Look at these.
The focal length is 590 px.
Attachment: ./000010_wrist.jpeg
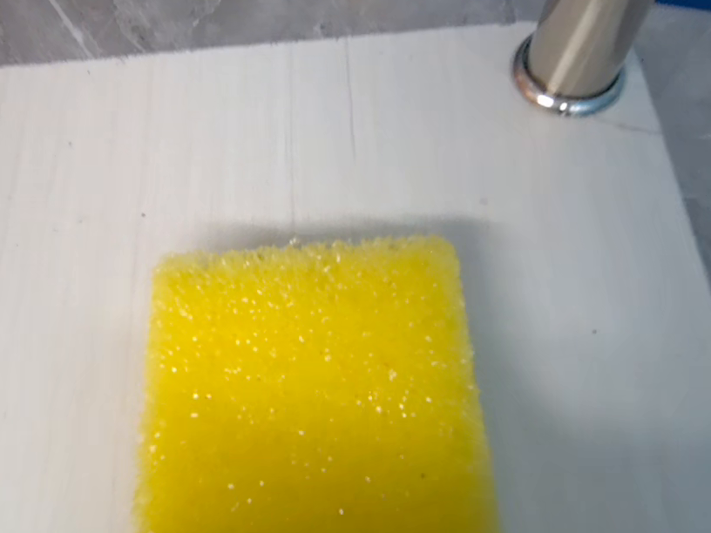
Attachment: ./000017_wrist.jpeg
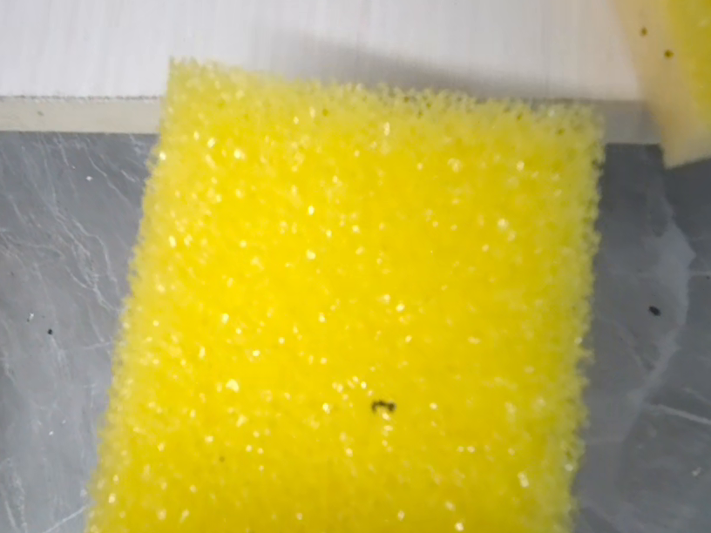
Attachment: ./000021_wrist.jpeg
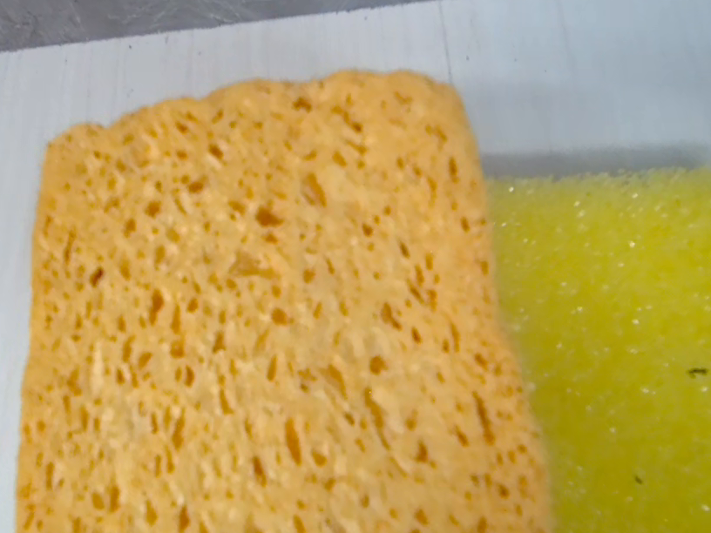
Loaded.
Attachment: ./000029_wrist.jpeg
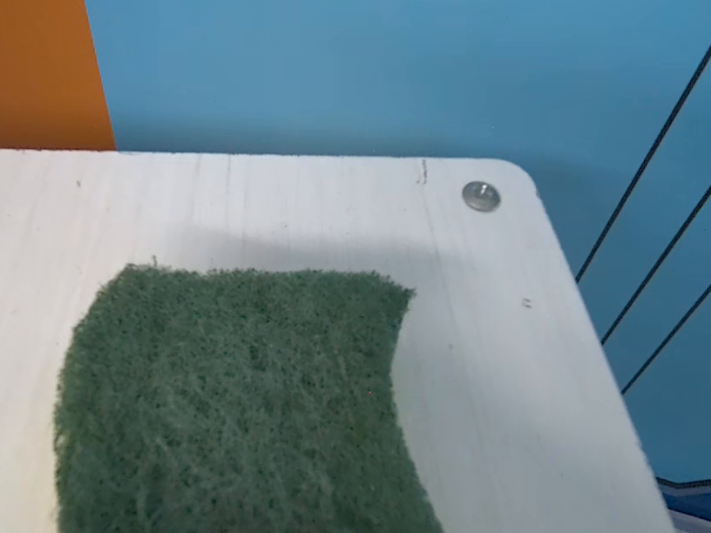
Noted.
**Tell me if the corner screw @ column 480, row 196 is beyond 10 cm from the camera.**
Yep

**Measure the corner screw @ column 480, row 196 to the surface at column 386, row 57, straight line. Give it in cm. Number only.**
15.3

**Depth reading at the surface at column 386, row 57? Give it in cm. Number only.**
32.4

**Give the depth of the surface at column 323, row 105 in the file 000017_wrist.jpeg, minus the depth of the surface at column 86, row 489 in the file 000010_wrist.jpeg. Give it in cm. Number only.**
-3.3

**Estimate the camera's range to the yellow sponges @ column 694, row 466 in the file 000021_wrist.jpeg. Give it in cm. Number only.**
11.5

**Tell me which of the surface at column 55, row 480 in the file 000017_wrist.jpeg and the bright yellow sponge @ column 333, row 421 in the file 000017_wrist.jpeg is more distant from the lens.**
surface at column 55, row 480 in the file 000017_wrist.jpeg

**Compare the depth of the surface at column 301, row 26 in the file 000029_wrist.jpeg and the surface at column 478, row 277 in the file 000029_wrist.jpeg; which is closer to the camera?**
surface at column 478, row 277 in the file 000029_wrist.jpeg

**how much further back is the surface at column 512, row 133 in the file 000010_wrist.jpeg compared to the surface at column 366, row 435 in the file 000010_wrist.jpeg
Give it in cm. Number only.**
6.0

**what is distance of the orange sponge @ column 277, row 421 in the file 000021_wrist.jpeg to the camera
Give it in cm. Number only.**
7.0

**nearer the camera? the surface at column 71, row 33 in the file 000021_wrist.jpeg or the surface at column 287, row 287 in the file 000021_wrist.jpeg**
surface at column 287, row 287 in the file 000021_wrist.jpeg

